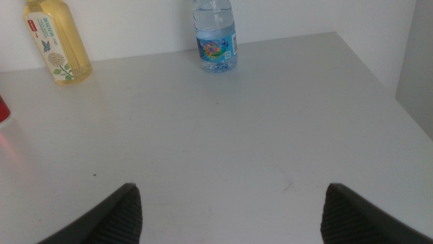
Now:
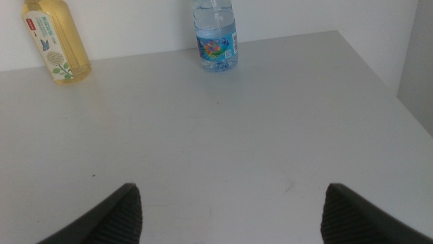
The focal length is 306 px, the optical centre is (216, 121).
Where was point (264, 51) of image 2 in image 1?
[263, 52]
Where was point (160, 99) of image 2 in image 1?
[160, 100]
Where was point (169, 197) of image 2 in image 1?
[169, 196]
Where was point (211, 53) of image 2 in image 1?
[211, 54]
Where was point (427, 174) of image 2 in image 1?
[425, 173]
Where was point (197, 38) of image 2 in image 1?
[197, 39]
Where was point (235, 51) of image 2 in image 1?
[235, 52]
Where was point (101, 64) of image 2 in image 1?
[102, 65]
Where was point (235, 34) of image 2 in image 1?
[234, 36]
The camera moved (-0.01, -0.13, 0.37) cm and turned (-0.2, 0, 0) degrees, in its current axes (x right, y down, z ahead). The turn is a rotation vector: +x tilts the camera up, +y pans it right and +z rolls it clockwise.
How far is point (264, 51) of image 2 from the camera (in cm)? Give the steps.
Same point in image 1: (263, 52)
Lens distortion: small
Without the rotation = (263, 52) rotated by (0.2, 0, 0) degrees = (263, 51)
Disparity in x = 263 - 264 = -1 px, too small to triangulate
Depth by eye ~ 56.3 cm
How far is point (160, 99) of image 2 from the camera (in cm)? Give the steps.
Same point in image 1: (160, 100)
Lens distortion: small
Without the rotation = (160, 100) rotated by (0.2, 0, 0) degrees = (160, 99)
Disparity in x = 160 - 160 = 0 px, too small to triangulate
Depth by eye ~ 46.5 cm
